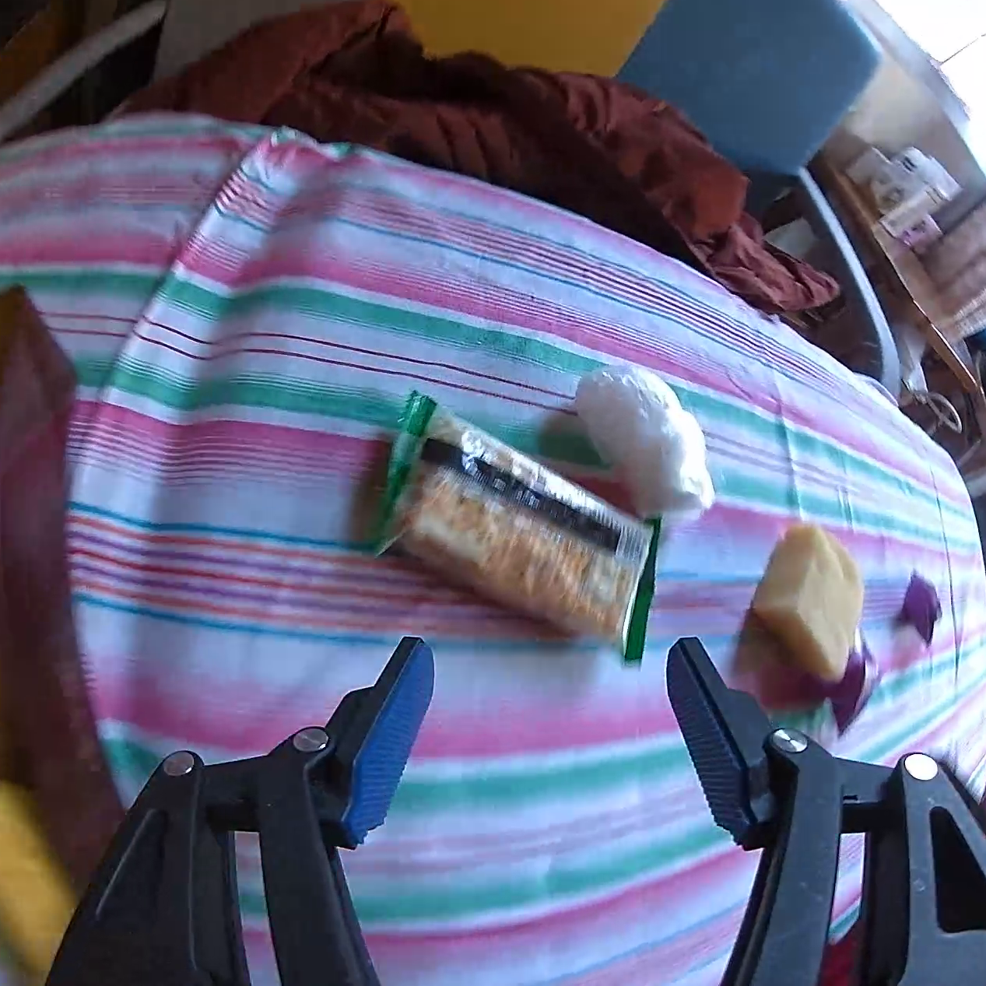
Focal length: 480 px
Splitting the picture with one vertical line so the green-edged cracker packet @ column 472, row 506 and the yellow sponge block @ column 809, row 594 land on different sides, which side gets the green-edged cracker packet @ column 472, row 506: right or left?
left

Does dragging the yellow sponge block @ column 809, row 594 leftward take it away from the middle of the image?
no

